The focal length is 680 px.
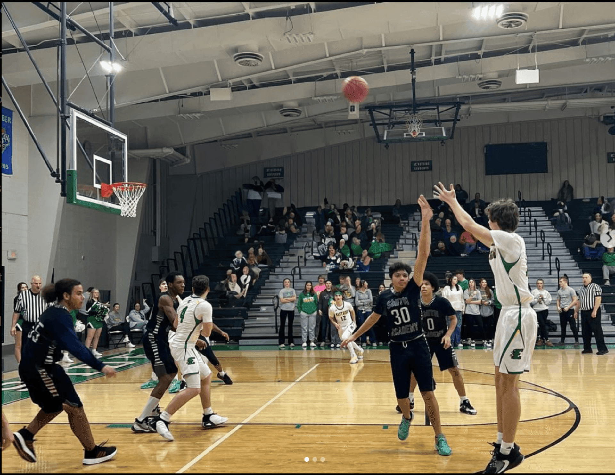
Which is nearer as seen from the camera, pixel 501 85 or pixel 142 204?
pixel 501 85

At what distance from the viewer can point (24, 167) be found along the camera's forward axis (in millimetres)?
16297

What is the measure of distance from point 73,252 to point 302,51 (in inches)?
367

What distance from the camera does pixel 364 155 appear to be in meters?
30.1

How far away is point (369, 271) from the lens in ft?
69.0

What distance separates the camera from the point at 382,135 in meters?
21.0

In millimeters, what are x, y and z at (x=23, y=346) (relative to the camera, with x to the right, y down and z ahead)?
(-2616, 1005, 6277)

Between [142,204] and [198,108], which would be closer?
[198,108]

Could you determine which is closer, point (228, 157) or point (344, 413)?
point (344, 413)

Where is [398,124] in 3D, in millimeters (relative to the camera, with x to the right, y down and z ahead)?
(3055, -3780, 22812)

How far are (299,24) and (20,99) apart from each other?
721cm

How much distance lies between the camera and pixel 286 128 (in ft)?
86.3

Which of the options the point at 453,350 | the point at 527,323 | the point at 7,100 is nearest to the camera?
the point at 527,323

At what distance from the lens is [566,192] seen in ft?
90.9

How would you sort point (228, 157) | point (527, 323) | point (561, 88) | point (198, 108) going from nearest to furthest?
point (527, 323) < point (198, 108) < point (561, 88) < point (228, 157)

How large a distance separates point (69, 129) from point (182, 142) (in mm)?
10506

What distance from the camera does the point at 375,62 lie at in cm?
1742

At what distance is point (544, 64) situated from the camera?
1756 cm

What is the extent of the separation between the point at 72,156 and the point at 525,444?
25.7ft

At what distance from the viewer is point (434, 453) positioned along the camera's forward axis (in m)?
6.14

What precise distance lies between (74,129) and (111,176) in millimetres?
1563

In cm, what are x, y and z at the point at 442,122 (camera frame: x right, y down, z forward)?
(451, -384, 2266)

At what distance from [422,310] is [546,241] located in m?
17.8
